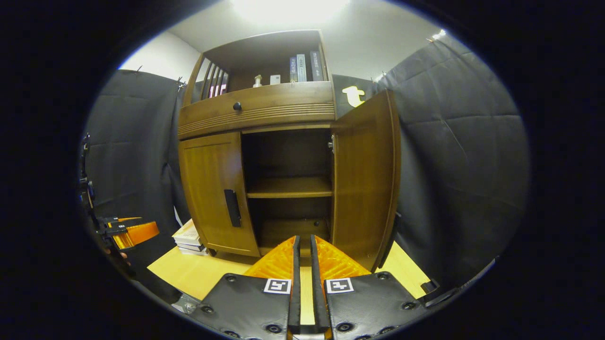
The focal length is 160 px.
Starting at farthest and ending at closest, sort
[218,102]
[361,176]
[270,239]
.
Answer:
[270,239], [218,102], [361,176]

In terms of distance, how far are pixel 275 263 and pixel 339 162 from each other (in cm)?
31.8

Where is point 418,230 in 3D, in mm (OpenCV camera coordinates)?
(738, 411, 691)

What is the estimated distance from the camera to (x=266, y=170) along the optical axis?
86.6 centimetres

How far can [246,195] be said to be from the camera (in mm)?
486

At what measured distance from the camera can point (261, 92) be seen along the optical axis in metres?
0.391

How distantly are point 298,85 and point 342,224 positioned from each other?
47.5 cm

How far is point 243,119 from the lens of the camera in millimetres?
409

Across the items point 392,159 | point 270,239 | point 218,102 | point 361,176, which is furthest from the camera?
point 270,239

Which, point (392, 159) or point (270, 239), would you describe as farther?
point (270, 239)

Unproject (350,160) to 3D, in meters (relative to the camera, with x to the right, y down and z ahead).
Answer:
(0.092, -0.029, 0.287)

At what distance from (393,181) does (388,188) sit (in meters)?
0.013

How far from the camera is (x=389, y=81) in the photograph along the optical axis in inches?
33.89

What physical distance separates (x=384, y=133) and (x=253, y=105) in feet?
1.301

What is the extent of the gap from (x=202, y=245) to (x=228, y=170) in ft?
1.794

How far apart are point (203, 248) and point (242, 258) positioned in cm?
23.2

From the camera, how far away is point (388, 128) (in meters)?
0.140

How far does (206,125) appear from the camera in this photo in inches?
16.12

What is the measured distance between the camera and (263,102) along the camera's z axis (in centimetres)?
39.8

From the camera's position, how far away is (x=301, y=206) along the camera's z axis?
931 millimetres

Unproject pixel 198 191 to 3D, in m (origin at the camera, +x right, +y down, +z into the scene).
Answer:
(-0.396, 0.079, 0.469)

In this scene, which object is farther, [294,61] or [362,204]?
[294,61]

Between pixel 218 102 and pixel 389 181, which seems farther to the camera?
pixel 218 102
